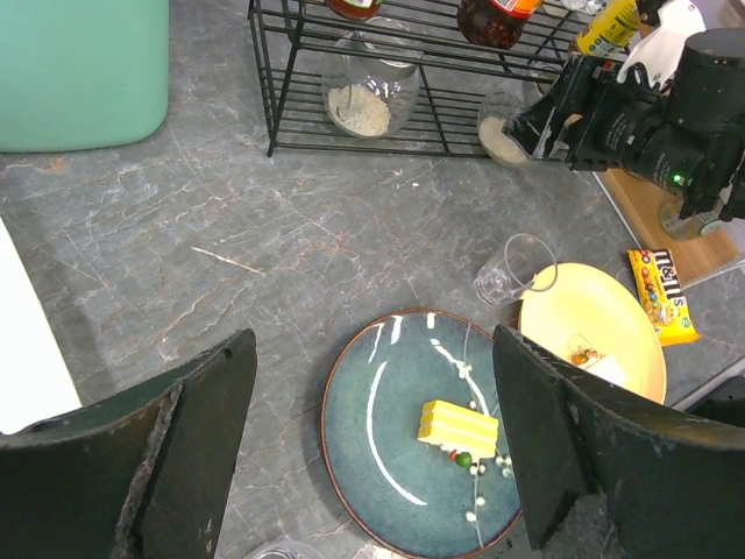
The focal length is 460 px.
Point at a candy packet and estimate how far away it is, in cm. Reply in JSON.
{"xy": [658, 285], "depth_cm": 58.3}
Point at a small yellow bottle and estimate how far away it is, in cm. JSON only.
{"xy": [609, 34], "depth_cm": 44.4}
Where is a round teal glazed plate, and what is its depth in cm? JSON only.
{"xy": [425, 506], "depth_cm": 38.6}
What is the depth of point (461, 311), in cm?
48.9
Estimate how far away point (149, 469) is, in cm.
8.0
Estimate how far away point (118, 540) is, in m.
0.072
